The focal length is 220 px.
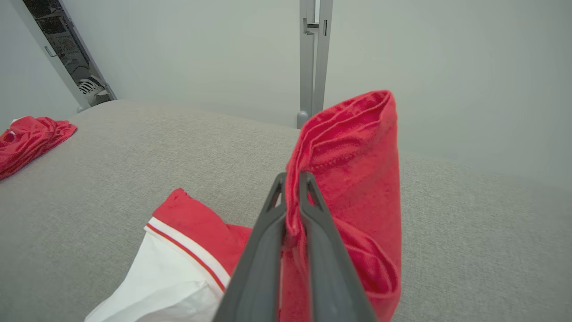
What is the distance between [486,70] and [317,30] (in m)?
0.404

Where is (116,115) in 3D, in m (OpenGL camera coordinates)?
(-0.400, 0.105, -0.511)

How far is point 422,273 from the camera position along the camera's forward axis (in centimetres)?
22.7

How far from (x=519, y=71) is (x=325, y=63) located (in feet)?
1.425

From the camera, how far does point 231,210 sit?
11.38 inches

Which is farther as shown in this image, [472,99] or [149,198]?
[472,99]

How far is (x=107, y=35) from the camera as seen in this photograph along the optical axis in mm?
844

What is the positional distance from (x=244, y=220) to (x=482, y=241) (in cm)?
28.7

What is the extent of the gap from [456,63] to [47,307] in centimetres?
80.2

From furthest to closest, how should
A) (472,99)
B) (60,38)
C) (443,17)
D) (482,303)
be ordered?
(60,38) → (472,99) → (443,17) → (482,303)

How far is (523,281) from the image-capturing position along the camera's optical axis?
0.715ft

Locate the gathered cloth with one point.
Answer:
(352, 147)

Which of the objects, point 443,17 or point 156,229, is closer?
point 156,229

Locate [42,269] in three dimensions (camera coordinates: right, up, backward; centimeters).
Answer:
(-29.2, -13.1, -24.6)

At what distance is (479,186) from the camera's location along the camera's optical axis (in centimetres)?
31.8

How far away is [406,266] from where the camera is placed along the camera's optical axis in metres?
0.232

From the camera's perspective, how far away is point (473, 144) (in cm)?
59.3

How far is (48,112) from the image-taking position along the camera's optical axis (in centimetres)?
75.1
